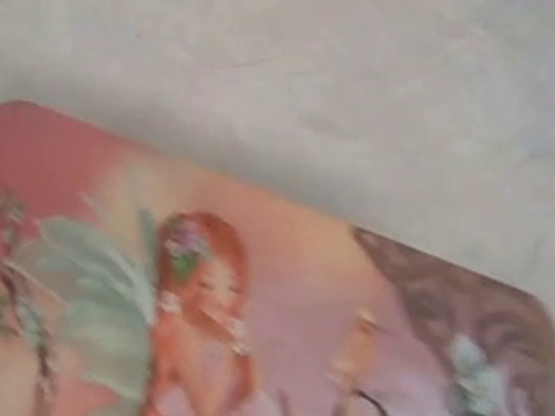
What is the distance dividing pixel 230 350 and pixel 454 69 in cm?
35.4

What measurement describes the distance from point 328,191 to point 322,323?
0.539 ft

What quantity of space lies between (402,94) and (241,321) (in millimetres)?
284

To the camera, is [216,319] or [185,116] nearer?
[216,319]

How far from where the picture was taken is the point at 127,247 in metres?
0.216

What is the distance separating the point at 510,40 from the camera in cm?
59.9

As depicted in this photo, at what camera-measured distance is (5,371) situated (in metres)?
0.180

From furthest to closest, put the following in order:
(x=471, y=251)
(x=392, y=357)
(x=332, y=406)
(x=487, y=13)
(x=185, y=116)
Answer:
(x=487, y=13) → (x=471, y=251) → (x=185, y=116) → (x=392, y=357) → (x=332, y=406)

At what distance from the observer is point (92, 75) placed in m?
0.337

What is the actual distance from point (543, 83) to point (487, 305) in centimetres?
33.5

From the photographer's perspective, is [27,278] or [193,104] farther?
[193,104]

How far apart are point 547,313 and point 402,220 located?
11.8cm

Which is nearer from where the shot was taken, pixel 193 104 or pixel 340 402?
pixel 340 402

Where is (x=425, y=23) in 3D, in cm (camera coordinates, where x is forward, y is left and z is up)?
(53.1, -9.1, 11.6)

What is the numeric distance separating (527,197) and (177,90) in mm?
265

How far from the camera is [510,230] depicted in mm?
513

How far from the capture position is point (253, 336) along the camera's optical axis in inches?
9.28

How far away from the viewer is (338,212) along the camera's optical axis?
1.358 ft

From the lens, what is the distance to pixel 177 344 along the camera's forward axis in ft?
0.710

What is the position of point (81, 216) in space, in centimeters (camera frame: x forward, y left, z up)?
(20.8, 5.1, -0.2)

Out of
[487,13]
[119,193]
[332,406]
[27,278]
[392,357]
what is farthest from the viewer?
[487,13]

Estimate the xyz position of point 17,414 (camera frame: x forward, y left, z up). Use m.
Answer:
(0.179, 0.058, -0.047)

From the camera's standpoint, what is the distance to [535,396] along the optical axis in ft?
1.039
